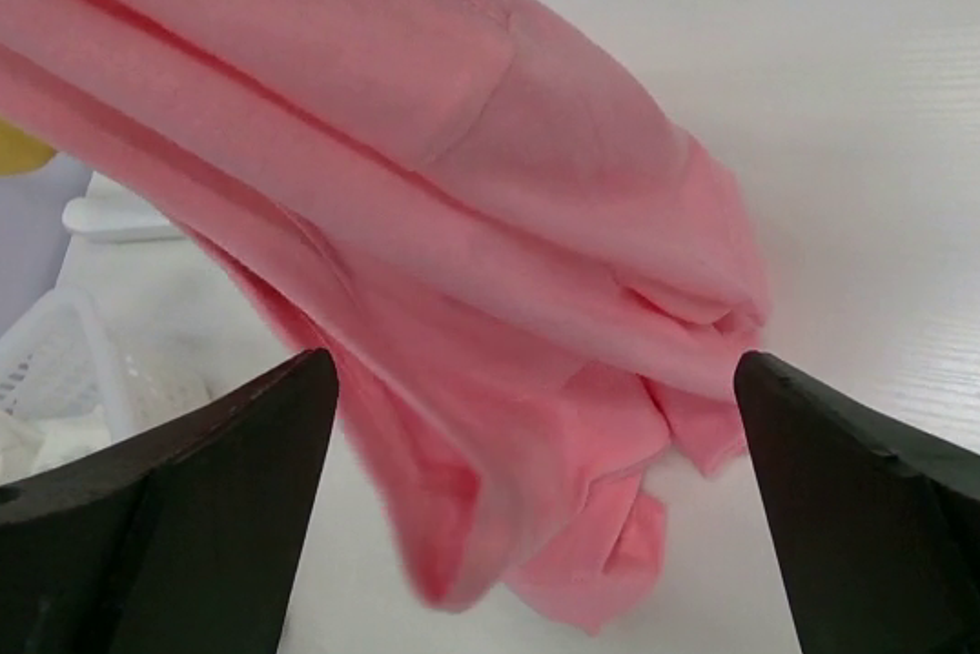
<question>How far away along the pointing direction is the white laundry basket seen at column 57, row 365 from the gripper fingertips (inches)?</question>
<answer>6.2 in from the fingertips.</answer>
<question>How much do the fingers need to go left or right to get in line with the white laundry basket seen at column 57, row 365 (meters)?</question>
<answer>From here, 0.306 m left.</answer>
